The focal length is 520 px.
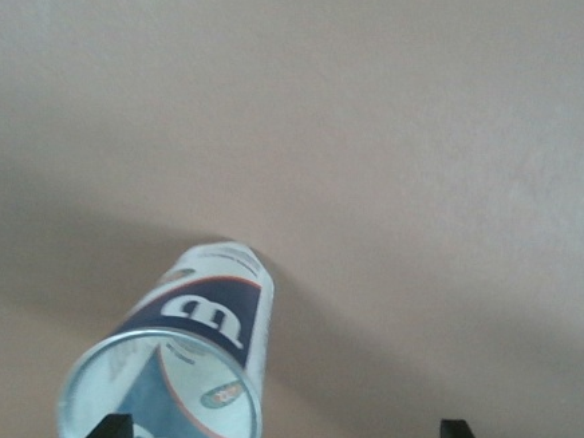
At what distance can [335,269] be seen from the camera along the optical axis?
39.8 centimetres

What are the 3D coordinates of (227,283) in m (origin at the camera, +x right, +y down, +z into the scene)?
(-0.034, 0.034, 0.273)

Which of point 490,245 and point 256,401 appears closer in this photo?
point 256,401

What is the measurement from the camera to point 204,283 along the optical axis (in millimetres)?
262

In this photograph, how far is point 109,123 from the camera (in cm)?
38.3

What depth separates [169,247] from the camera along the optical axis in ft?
1.294

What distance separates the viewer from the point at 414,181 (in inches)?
15.35

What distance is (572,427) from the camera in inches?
16.39

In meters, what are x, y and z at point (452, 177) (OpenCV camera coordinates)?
(0.121, -0.031, 0.390)

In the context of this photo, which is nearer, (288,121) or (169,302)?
(169,302)

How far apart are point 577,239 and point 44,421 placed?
0.447m

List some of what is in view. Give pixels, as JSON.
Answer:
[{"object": "can", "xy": [189, 360]}]

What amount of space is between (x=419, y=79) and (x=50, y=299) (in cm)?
32.1

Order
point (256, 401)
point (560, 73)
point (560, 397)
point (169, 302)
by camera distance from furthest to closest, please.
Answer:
point (560, 397) > point (560, 73) > point (169, 302) > point (256, 401)

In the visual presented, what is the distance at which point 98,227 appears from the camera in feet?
1.287

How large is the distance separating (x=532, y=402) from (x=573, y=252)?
13.0 centimetres

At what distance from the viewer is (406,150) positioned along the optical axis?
0.387 meters

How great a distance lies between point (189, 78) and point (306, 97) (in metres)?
0.084
